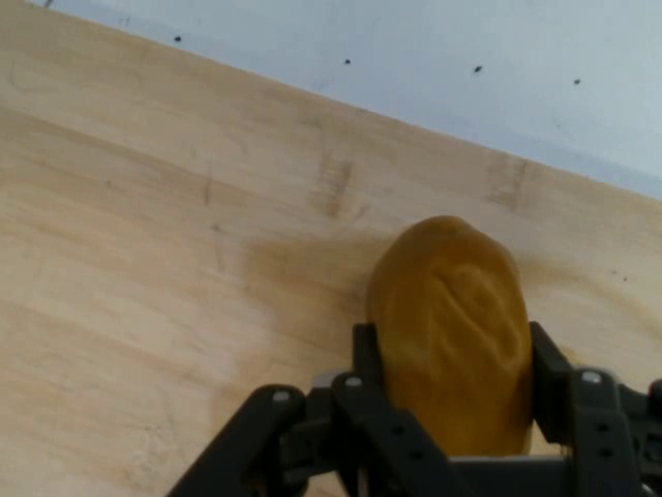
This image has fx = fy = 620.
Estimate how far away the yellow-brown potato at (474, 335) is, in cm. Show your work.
True span: about 3.9 cm
Edges: (382, 357), (528, 323)
Apparent span = sqrt((528 - 382)^2 + (357 - 323)^2) = 150 px
Distance = focal length * true span / apparent span = 620 * 3.9 / 150 = 16.1 cm
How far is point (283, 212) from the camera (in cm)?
26.4
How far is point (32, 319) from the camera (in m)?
0.267
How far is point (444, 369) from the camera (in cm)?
15.5
